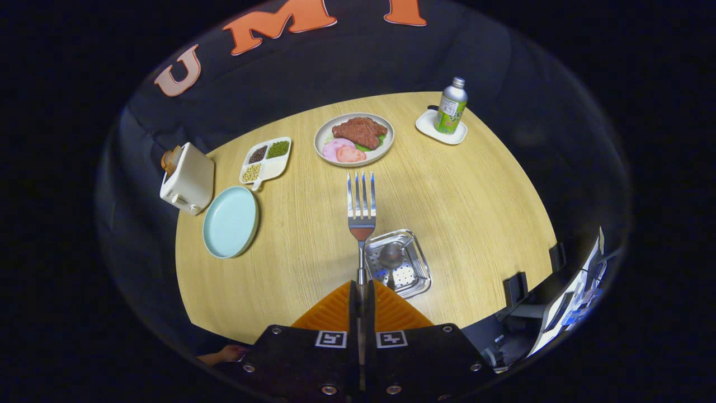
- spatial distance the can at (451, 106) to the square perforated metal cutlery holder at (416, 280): 44.0 centimetres
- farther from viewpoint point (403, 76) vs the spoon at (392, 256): Point (403, 76)
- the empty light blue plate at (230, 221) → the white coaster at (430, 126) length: 61.2 centimetres
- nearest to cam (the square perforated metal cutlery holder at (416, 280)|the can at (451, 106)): The square perforated metal cutlery holder
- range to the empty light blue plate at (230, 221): 38.2 centimetres
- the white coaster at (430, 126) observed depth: 44.0 centimetres
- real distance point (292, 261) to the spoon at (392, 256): 20.2 centimetres
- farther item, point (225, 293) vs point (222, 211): Point (222, 211)
